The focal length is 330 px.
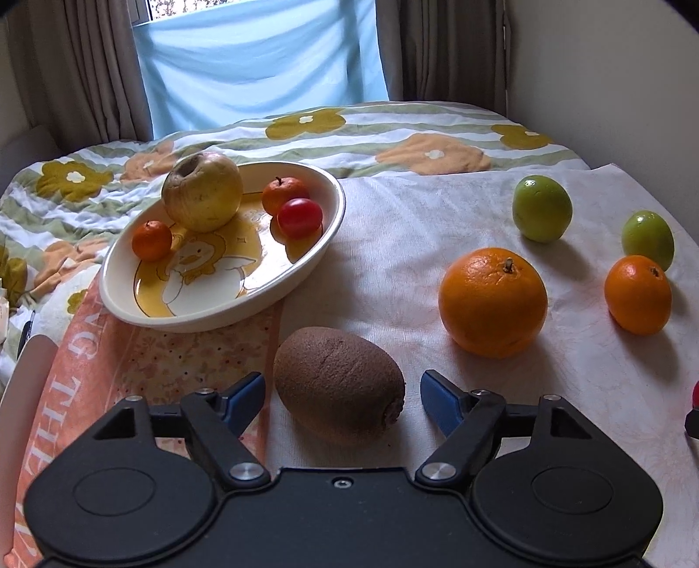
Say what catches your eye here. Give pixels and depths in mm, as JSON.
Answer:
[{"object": "cream plate", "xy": [273, 285], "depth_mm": 169}, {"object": "flowered bedspread", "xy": [393, 131], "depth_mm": 862}, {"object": "yellow apple", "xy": [202, 190], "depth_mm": 223}, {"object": "red tomato", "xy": [299, 217], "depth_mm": 226}, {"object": "brown kiwi", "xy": [338, 384], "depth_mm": 130}]

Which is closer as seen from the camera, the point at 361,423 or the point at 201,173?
the point at 361,423

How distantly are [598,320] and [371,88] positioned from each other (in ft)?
5.08

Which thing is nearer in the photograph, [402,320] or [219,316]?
[219,316]

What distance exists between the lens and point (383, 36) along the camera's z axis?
1.02 m

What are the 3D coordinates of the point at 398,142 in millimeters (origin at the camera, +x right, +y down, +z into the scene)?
(154, -445, 812)

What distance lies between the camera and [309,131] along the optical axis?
903mm

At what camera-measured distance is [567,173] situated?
308 millimetres

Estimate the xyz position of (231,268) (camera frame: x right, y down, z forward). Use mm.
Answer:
(-81, -26, 229)

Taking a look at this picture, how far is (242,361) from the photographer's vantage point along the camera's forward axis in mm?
181

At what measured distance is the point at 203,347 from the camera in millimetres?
190

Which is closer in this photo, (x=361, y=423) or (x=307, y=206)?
(x=361, y=423)

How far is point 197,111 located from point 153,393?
1561 millimetres

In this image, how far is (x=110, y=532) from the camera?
1.38 inches

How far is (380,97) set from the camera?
53.24 inches

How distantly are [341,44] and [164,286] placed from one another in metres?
1.48

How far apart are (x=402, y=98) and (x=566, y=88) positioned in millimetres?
749

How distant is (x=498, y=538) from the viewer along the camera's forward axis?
1.60 inches
